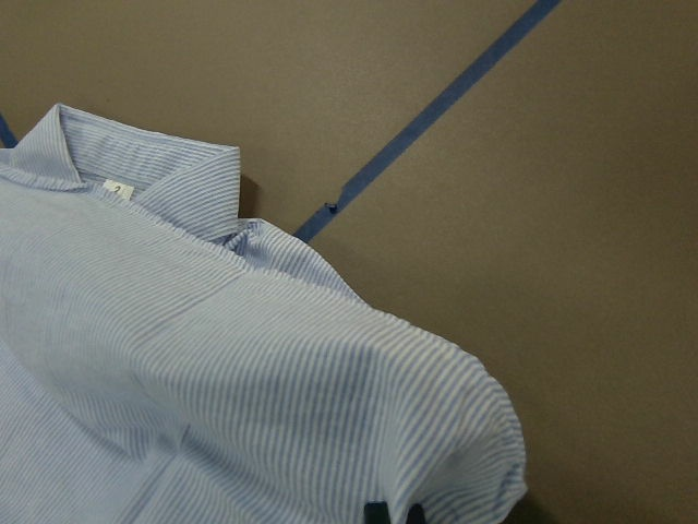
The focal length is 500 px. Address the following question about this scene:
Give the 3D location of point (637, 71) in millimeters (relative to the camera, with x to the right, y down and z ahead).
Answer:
(136, -90, 238)

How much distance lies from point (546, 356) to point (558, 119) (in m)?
0.114

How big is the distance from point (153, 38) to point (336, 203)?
0.206 metres

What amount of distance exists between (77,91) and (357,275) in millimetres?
266

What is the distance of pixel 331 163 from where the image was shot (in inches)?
10.82

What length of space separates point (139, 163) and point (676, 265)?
27.6 centimetres

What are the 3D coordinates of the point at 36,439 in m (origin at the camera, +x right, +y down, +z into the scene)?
(-0.154, 0.088, 0.247)

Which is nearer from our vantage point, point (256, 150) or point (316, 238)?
point (316, 238)

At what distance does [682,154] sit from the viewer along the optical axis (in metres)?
0.220

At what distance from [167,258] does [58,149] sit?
136 mm

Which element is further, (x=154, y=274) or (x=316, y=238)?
(x=316, y=238)

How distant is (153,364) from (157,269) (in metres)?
0.048

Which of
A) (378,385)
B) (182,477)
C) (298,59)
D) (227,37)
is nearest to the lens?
(378,385)

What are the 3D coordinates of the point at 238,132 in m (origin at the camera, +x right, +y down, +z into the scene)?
(-0.068, -0.077, 0.304)

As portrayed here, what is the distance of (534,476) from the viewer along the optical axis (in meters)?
0.197

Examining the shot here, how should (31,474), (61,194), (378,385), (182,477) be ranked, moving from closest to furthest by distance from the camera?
1. (378,385)
2. (182,477)
3. (31,474)
4. (61,194)

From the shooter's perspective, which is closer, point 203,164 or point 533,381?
point 533,381

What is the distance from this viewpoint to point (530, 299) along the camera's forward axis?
0.219m

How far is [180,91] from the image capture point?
331 millimetres

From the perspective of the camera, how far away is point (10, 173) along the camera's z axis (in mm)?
300

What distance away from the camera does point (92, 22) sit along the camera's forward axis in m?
0.386

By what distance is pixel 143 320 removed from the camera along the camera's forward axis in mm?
201

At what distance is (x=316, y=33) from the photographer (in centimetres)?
31.1
